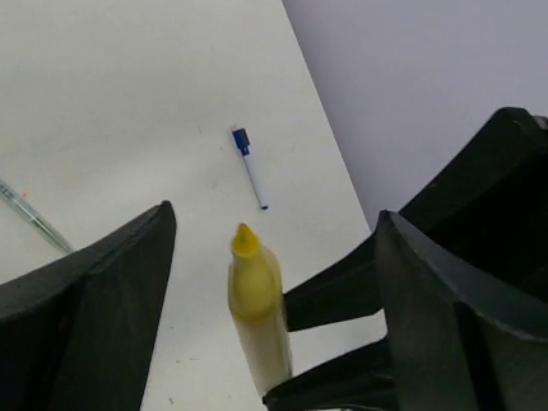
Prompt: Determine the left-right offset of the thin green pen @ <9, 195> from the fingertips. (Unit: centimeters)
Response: left by 21.6

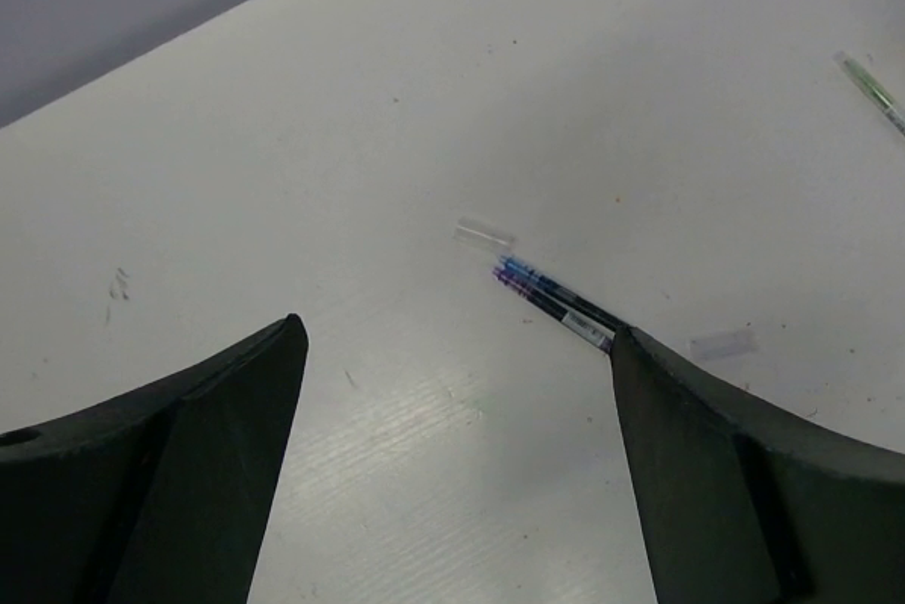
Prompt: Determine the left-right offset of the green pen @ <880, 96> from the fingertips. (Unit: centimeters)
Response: right by 28.7

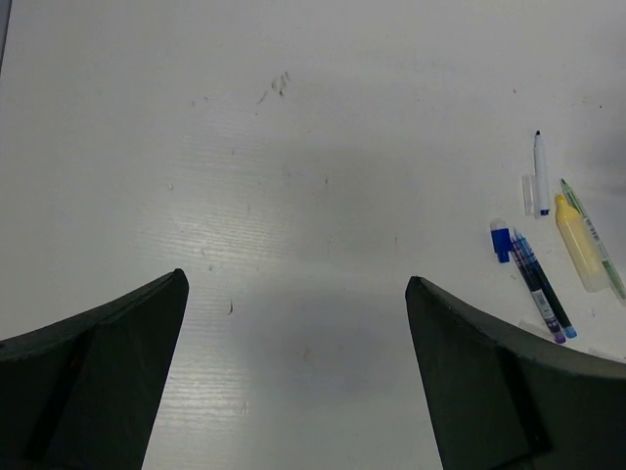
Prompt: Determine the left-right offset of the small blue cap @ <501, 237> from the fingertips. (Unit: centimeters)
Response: right by 19.3

